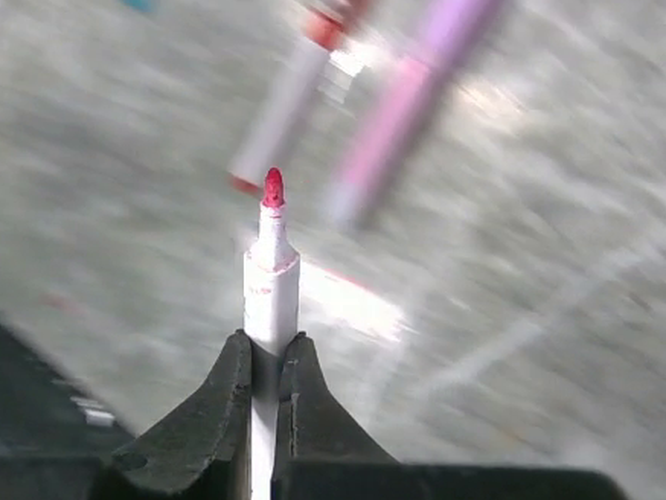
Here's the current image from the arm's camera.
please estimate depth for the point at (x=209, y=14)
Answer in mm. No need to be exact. About 287 millimetres.
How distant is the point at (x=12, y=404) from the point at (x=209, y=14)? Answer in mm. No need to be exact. About 243 millimetres.
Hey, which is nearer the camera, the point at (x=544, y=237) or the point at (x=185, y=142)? The point at (x=544, y=237).
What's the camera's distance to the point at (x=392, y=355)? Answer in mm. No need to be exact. About 258 millimetres.
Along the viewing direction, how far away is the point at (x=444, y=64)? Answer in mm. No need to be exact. About 233 millimetres.
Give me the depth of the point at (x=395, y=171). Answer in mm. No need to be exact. About 257 millimetres.
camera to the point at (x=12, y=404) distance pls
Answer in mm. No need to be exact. About 331 millimetres.
